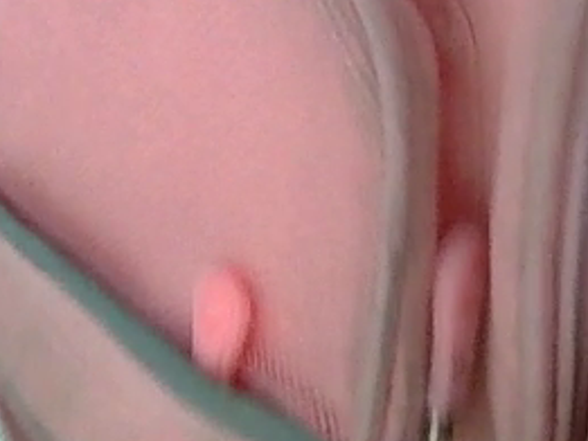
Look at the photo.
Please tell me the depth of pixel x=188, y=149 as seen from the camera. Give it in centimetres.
approx. 18.7 cm
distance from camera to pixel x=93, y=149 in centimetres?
approx. 21.7 cm
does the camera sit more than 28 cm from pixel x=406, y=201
no
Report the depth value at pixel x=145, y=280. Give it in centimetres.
approx. 21.4 cm
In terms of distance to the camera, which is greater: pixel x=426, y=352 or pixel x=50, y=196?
pixel x=50, y=196
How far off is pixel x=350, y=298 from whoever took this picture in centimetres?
approx. 15.8 cm
